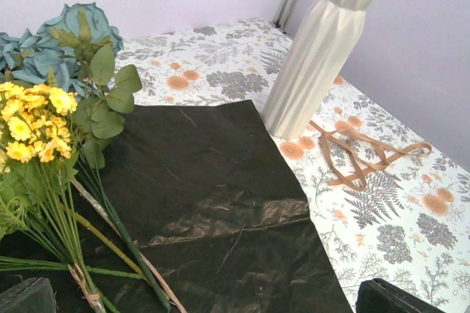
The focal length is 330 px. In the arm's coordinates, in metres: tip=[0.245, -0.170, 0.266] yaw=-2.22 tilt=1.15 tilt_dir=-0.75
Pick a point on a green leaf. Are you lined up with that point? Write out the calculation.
Green leaf: at (102, 61)
Spot straight below the gripper: below the picture
Gap right in the picture ≈ -0.101 m
Gap up in the picture ≈ 0.338 m
Picture right, in the arm's axes = (cos(yaw), sin(yaw)) = (cos(-2.22), sin(-2.22)) = (-0.605, -0.797)
Picture up, in the arm's axes = (-sin(yaw), cos(yaw)) = (0.797, -0.605)
Move = gap right × picture right + gap up × picture up = -0.101 × (-0.605, -0.797) + 0.338 × (0.797, -0.605) = (0.330, -0.124) m
New position = tip + move = (0.245, -0.170) + (0.330, -0.124) = (0.575, -0.294) m
Distance to move = √(0.330² + (-0.124)²) = 0.353 m
Lined up (within 0.02 m)? 0.353 ≥ 0.02, so no
